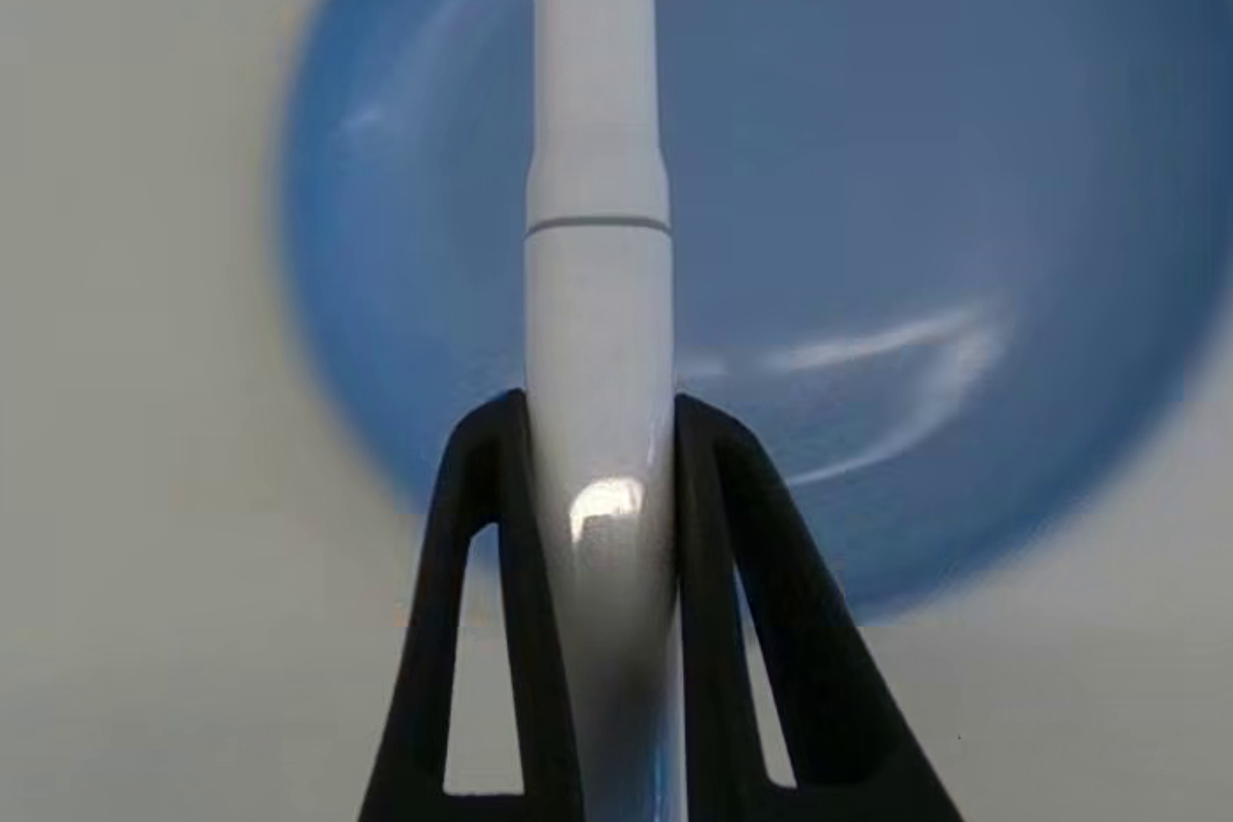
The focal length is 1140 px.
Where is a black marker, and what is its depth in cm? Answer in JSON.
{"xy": [596, 298], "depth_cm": 11.1}
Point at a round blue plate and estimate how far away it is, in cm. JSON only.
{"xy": [1020, 192], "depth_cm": 23.6}
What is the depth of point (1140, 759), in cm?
22.3
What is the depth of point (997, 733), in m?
0.231
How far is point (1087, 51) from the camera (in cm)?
23.2
